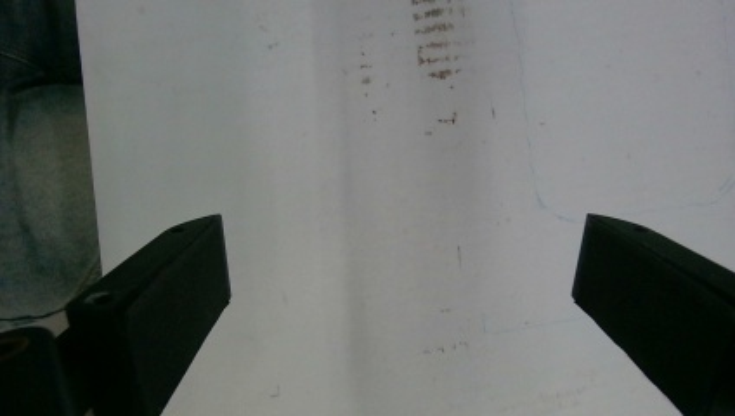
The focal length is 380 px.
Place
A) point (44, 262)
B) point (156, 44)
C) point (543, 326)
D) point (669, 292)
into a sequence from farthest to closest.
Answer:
point (44, 262), point (543, 326), point (156, 44), point (669, 292)

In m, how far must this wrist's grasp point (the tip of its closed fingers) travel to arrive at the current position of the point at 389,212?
0.152

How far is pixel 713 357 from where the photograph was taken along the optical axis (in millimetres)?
64

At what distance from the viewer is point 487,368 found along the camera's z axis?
0.271m

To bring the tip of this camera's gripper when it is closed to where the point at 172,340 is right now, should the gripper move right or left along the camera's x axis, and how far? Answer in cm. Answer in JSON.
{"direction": "left", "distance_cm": 4.5}

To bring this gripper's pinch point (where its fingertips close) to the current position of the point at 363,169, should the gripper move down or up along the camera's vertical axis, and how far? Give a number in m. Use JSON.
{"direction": "up", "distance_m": 0.033}

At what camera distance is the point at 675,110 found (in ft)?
0.961

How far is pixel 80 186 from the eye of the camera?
0.328m

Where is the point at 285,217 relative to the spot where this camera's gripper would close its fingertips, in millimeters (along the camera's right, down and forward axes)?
(-64, 0, 144)

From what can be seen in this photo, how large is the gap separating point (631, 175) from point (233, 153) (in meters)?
0.296

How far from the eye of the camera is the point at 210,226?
0.087m

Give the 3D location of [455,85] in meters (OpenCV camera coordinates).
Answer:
(0.064, -0.088, 0.272)

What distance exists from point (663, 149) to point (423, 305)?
22.4cm

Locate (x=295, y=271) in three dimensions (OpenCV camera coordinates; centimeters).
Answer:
(-4.8, 4.3, 25.6)

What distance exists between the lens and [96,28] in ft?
0.802

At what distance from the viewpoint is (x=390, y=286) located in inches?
10.38

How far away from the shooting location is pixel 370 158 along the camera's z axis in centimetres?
26.4

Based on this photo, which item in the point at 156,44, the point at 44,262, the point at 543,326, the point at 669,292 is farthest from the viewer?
the point at 44,262

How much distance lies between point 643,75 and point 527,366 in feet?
0.789

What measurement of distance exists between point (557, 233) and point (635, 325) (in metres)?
0.216

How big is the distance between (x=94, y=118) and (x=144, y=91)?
0.036 meters

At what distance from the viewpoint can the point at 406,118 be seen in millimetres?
267

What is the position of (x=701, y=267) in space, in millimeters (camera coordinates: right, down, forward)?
(62, 11, 70)

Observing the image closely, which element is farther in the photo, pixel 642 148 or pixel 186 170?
pixel 642 148

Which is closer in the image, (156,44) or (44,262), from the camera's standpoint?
(156,44)

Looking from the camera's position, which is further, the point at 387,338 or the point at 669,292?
the point at 387,338

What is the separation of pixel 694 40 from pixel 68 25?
1.906ft
